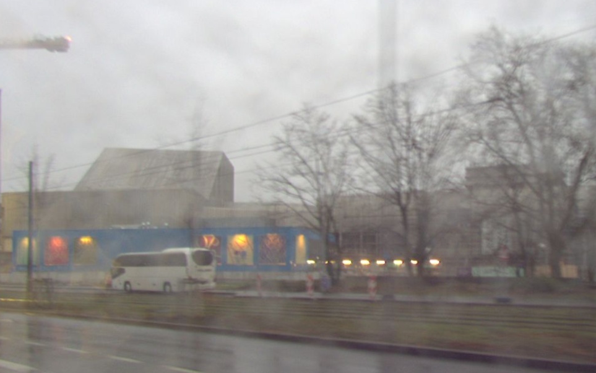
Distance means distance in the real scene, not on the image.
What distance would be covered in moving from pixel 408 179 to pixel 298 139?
13053mm

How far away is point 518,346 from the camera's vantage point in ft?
31.5

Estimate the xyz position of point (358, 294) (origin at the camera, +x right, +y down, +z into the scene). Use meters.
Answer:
(4.38, 7.64, 44.77)

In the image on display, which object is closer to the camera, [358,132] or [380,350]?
[380,350]

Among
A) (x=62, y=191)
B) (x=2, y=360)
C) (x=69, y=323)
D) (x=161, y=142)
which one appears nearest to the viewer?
(x=2, y=360)

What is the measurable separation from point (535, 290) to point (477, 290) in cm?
397

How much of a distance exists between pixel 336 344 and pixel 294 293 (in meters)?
37.2

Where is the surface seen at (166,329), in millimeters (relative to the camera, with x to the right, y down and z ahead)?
(-3130, 3381, 15465)

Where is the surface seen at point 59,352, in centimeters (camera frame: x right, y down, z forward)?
(-430, 297, 1194)

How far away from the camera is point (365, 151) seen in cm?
4606

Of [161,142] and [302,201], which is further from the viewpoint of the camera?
[302,201]

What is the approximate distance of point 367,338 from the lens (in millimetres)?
11454

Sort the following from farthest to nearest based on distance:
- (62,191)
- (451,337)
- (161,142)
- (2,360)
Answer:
(62,191)
(161,142)
(451,337)
(2,360)

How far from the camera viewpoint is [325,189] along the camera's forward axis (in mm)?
51451

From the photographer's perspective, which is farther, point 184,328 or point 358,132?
point 358,132

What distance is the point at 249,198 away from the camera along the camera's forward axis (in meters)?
51.5

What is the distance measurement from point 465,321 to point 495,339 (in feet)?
15.1

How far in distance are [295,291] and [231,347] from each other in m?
36.5

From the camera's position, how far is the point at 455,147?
1865 inches

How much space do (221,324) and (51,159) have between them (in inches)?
498

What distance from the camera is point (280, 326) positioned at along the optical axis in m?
14.5

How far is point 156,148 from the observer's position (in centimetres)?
1716

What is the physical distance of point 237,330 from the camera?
1371 cm
